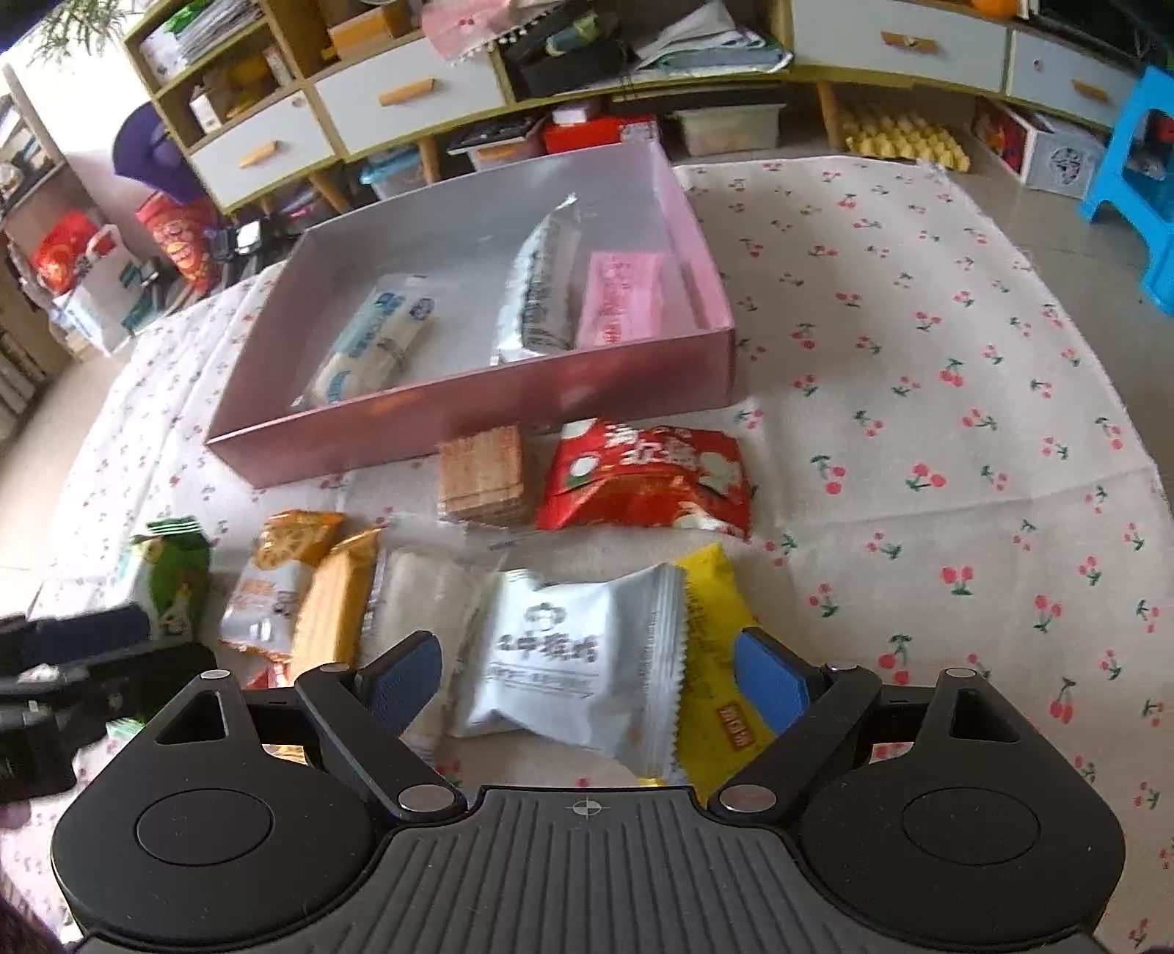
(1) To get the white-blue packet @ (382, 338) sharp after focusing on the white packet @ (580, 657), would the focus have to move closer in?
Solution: No.
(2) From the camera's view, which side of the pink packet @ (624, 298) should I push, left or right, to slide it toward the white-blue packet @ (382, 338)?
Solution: Right.
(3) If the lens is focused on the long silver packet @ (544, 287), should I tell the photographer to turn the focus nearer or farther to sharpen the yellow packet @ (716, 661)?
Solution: Nearer.
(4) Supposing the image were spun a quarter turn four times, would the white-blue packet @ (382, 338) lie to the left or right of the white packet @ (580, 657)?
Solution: Left.
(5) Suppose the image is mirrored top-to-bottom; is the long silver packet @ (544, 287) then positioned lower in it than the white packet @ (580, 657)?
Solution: Yes.
